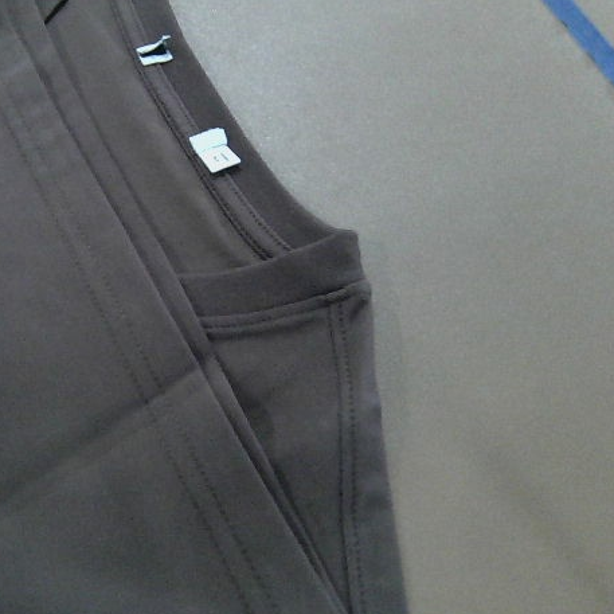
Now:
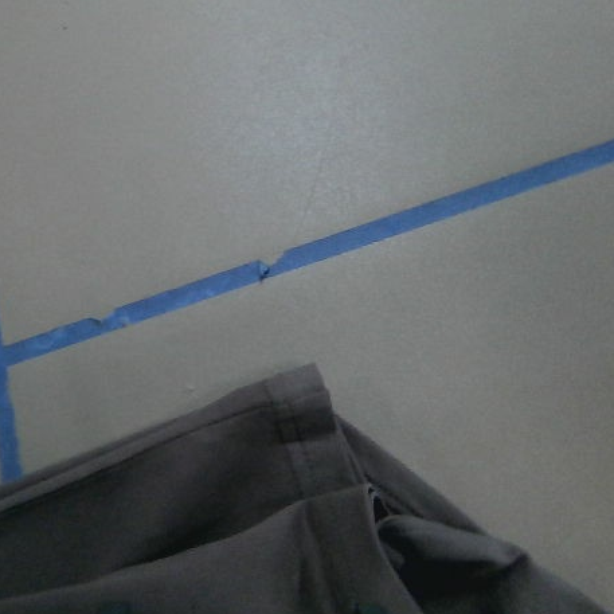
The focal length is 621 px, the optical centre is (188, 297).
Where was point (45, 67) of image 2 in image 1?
out of view
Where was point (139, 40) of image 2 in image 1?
out of view
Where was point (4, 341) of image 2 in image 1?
out of view
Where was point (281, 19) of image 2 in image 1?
out of view
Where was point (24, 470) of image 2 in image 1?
out of view
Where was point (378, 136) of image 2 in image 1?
out of view
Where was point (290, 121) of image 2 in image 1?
out of view
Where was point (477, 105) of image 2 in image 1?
out of view
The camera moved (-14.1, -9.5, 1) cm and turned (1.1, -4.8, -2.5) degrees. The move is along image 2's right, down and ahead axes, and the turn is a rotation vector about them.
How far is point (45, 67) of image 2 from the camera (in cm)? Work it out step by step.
In image 1: out of view, so can't triangulate
Depth ≈ 34.7 cm
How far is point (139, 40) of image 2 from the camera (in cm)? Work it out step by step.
In image 1: out of view, so can't triangulate
Depth ≈ 34.4 cm
